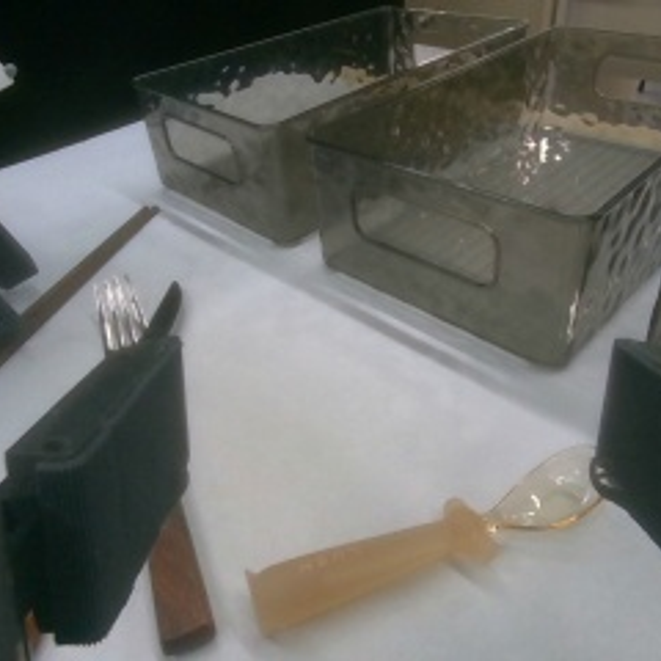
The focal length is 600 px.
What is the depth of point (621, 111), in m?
0.435
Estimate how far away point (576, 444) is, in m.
0.234
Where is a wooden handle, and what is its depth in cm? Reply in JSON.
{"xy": [185, 626], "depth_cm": 17.9}
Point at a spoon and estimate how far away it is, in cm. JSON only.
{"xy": [315, 582], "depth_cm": 18.2}
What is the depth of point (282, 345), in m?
0.294
